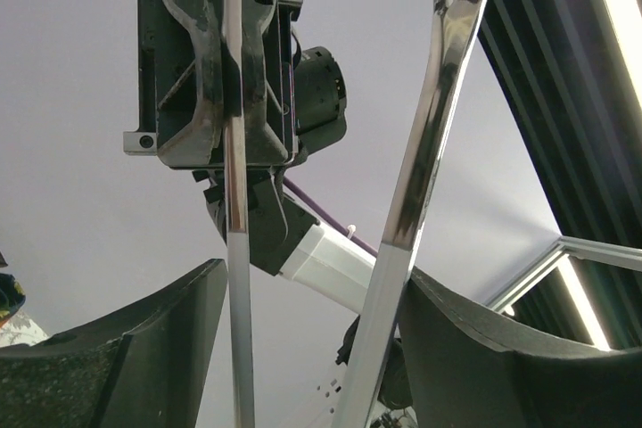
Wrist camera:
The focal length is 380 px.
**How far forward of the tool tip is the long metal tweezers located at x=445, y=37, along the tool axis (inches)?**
It's 0.7 inches.

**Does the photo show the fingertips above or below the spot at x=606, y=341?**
The fingertips appear above the spot at x=606, y=341 in the photo.

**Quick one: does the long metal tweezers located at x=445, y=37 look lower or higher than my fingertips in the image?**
In the image, the long metal tweezers located at x=445, y=37 appears higher than the fingertips.

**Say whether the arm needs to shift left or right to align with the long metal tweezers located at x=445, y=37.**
Right, that's it.

